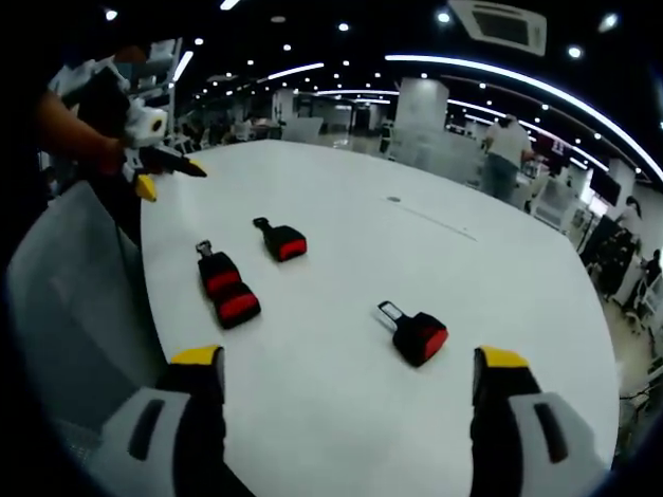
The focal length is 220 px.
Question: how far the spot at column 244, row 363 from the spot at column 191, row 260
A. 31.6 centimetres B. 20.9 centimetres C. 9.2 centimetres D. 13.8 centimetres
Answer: B.

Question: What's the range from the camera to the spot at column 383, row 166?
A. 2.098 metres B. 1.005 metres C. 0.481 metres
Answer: B.

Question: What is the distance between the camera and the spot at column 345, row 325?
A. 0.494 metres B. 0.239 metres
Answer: B.

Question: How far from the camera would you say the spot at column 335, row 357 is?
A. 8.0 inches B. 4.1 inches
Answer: A.

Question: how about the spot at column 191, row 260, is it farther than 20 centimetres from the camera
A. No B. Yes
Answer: B.

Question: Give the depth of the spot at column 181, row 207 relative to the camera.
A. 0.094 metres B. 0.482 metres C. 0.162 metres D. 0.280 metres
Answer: B.

